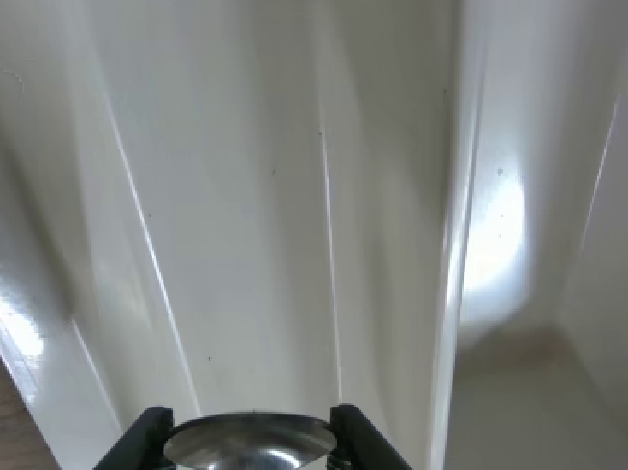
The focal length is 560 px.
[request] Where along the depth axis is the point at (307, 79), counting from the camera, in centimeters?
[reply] 13.4cm
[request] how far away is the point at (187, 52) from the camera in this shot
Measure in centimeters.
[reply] 12.4cm
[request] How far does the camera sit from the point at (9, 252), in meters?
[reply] 0.141m
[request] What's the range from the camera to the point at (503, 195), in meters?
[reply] 0.174m
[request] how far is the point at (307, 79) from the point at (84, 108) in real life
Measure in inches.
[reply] 2.1in
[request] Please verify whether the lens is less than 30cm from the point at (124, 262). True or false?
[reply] true
